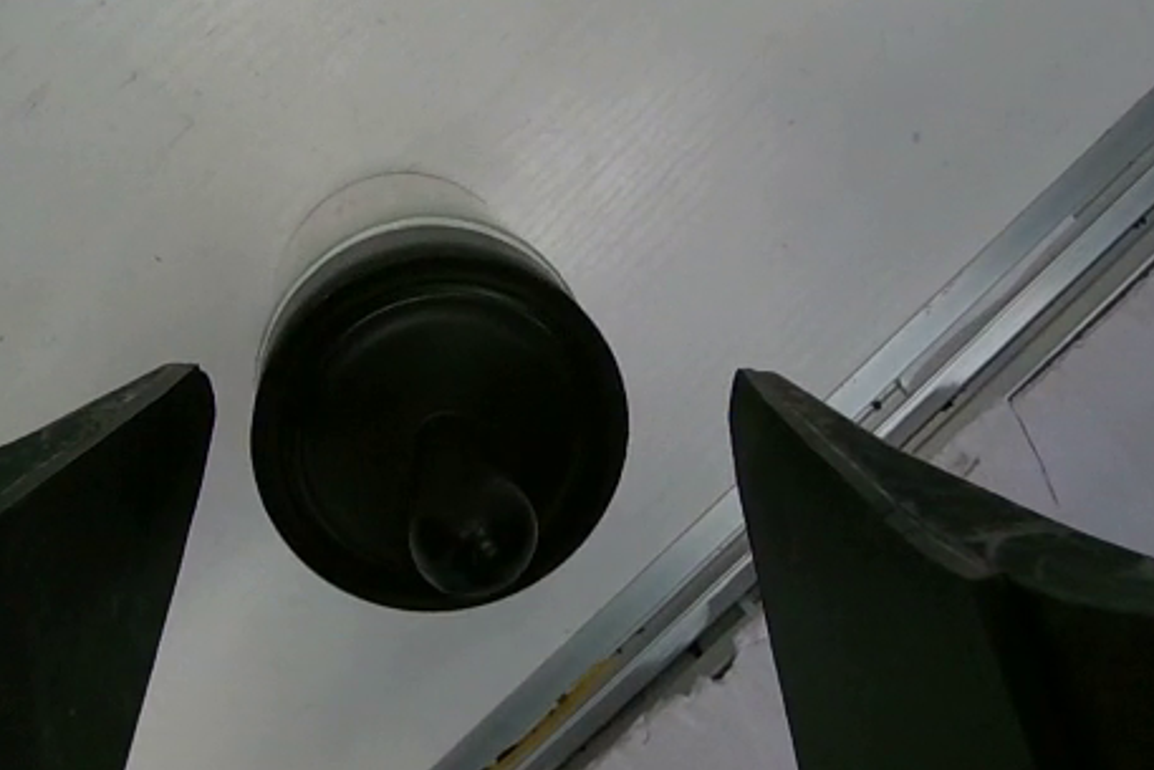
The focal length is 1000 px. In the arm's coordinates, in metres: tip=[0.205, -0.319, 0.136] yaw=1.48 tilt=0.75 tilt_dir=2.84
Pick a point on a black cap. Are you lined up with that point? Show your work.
Black cap: at (440, 422)
Going straight down, the gripper lands at: (461, 382)
Gap right in the picture ≈ -0.003 m
Gap up in the picture ≈ -0.006 m
Picture right, in the arm's axes = (cos(yaw), sin(yaw)) = (cos(1.48), sin(1.48)) = (0.091, 0.996)
Picture up, in the arm's axes = (-sin(yaw), cos(yaw)) = (-0.996, 0.091)
Move = gap right × picture right + gap up × picture up = -0.003 × (0.091, 0.996) + (-0.006) × (-0.996, 0.091) = (0.006, -0.004) m
Target = tip + move = (0.205, -0.319) + (0.006, -0.004) = (0.211, -0.323) m
Length of the move = √(0.006² + (-0.004)²) = 0.007 m
Lined up (within 0.02 m)? 0.007 < 0.02, so yes
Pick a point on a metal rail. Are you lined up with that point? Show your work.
Metal rail: at (1026, 296)
Going straight down, the gripper lands at: (461, 382)
Gap right in the picture ≈ 0.187 m
Gap up in the picture ≈ -0.011 m (as if seen from straight overhead; perspective puts the point's pixel above the landing spot)
Picture right, in the arm's axes = (cos(yaw), sin(yaw)) = (cos(1.48), sin(1.48)) = (0.091, 0.996)
Picture up, in the arm's axes = (-sin(yaw), cos(yaw)) = (-0.996, 0.091)
Move = gap right × picture right + gap up × picture up = 0.187 × (0.091, 0.996) + (-0.011) × (-0.996, 0.091) = (0.028, 0.185) m
Target = tip + move = (0.205, -0.319) + (0.028, 0.185) = (0.233, -0.134) m
Length of the move = √(0.028² + 0.185²) = 0.187 m
Lined up (within 0.02 m)? 0.187 ≥ 0.02, so no
